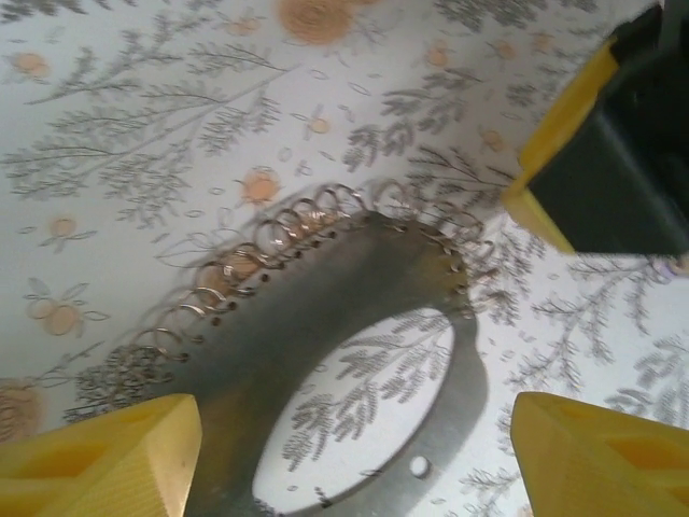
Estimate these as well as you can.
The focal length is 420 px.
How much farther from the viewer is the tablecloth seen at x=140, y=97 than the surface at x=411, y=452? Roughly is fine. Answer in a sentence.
The tablecloth seen at x=140, y=97 is 3 cm farther back.
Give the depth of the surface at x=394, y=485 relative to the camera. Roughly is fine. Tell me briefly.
Looks like 18 cm.
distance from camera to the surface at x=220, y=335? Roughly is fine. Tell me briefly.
Depth: 18 cm.
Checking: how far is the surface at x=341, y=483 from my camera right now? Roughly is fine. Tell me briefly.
17 cm, roughly.
